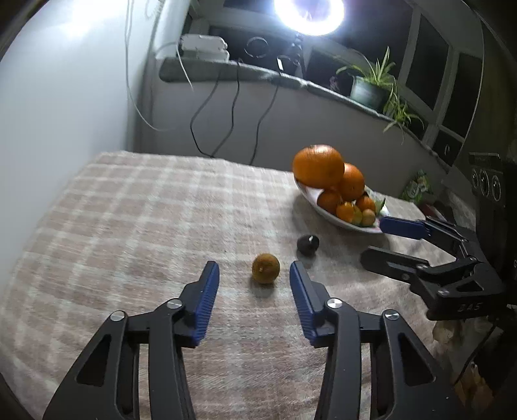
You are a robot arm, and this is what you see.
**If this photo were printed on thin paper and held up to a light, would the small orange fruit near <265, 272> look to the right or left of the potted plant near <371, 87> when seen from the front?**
left

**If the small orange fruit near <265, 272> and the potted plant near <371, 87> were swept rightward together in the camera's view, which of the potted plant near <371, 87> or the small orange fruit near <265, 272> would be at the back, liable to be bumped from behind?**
the small orange fruit

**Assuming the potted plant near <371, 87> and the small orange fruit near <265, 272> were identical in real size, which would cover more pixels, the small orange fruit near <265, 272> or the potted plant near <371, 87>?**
the small orange fruit

